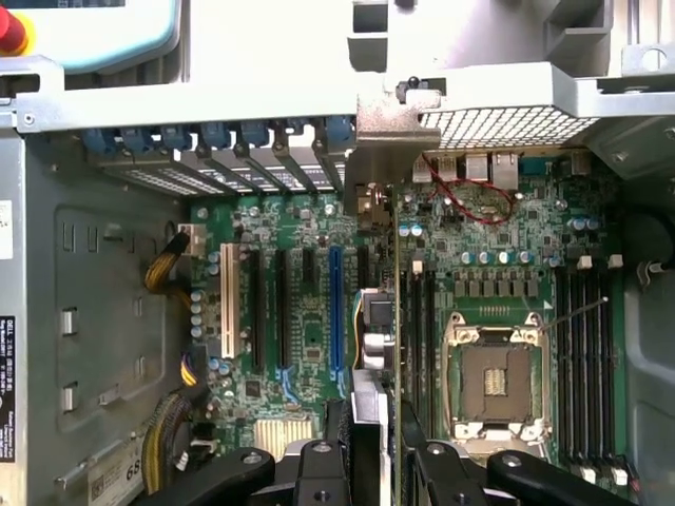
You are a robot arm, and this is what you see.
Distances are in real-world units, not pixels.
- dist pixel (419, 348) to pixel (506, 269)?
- My estimate is 8.7cm.
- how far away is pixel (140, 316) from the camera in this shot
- That's 27.3cm.
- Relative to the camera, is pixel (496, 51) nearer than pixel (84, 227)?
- Nope.
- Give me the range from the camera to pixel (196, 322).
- Looks like 31.7cm.
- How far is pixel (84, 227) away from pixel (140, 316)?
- Just about 7.6cm.
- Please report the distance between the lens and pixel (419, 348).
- Depth: 30.7cm.
